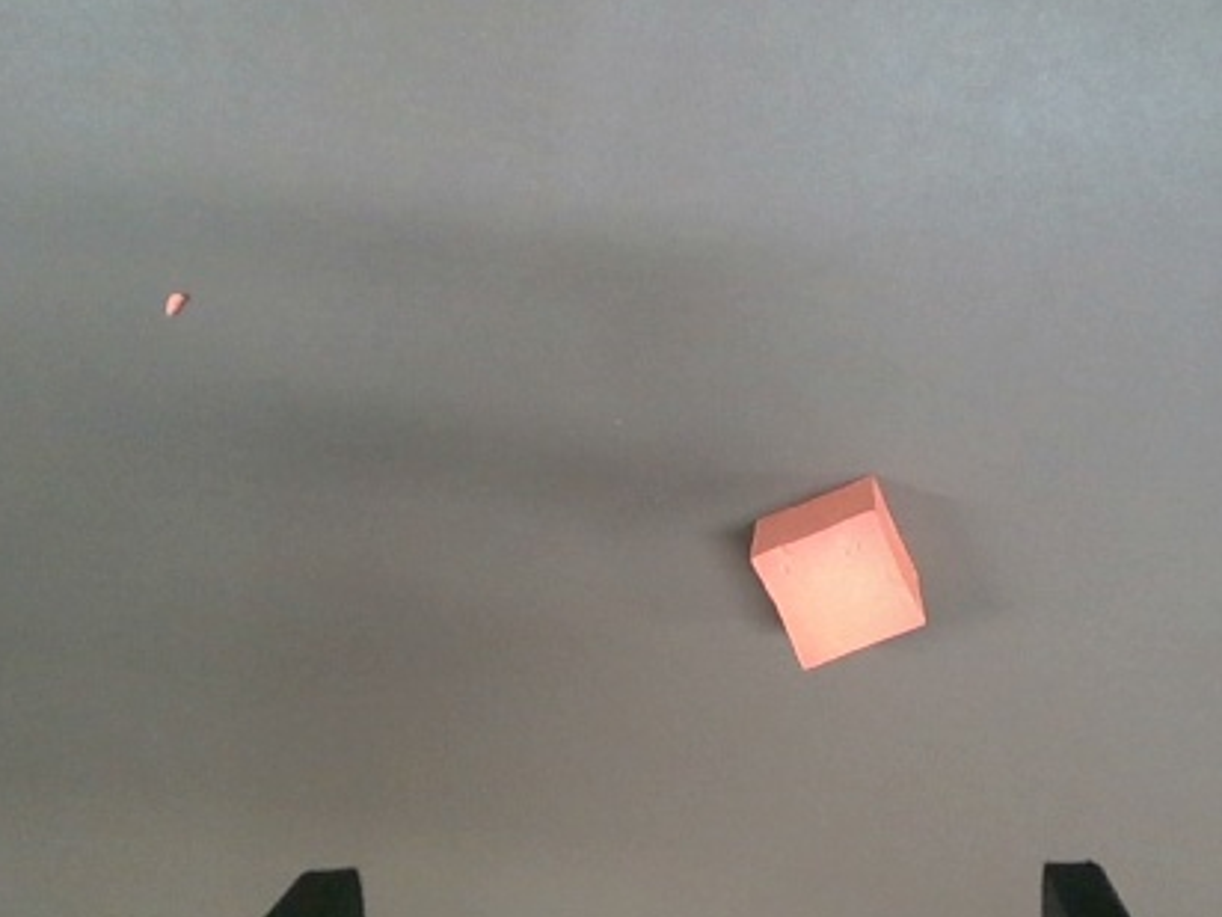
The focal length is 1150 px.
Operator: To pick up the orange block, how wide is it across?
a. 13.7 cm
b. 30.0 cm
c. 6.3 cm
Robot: c
